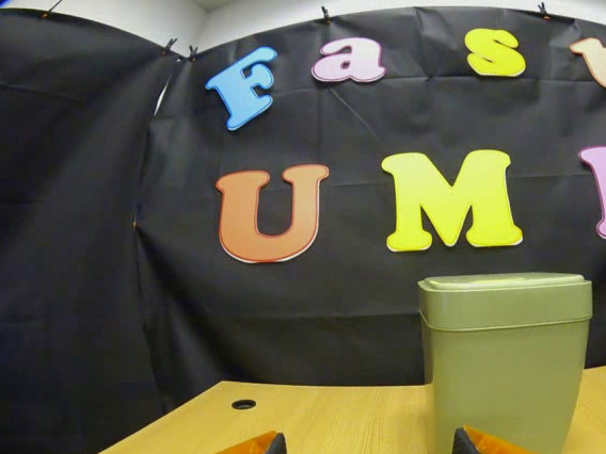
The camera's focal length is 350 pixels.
**Question:** Work out how far the flat lid at (508, 304) is from the camera's viewpoint. A rough figure will do. Answer in a sentence.
**Answer:** Along the camera's viewing axis, the flat lid at (508, 304) is 0.26 m out.

**Question:** Am I right that the surface at (115, 301) is closer to the camera than the surface at (587, 239), or not? Yes or no?
**Answer:** No.

**Question:** Say the depth of the surface at (317, 177). A rough figure will do. Answer in a sentence.
**Answer:** From the viewpoint of this photo, the surface at (317, 177) is 0.83 m away.

**Question:** The surface at (142, 350) is how far from the camera? A rough figure will do. Answer in a sentence.
**Answer:** The depth at the surface at (142, 350) is 0.76 m.

**Question:** The surface at (209, 243) is how far from the camera? A rough figure will do. Answer in a sentence.
**Answer:** The surface at (209, 243) sits 0.82 m from the camera.

**Question:** what is distance of the surface at (449, 241) to the camera
A rough figure will do. Answer in a sentence.
**Answer:** The image puts the surface at (449, 241) at a depth of 0.73 m.

